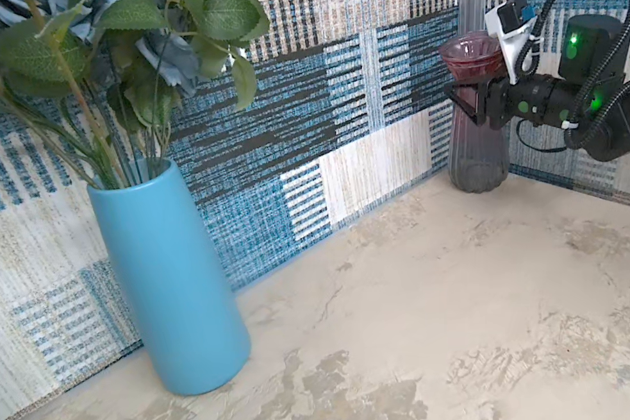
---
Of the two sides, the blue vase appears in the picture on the left.
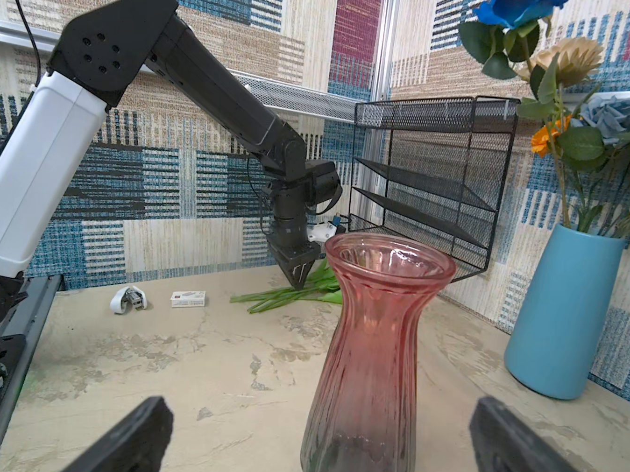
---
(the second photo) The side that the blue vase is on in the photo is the right.
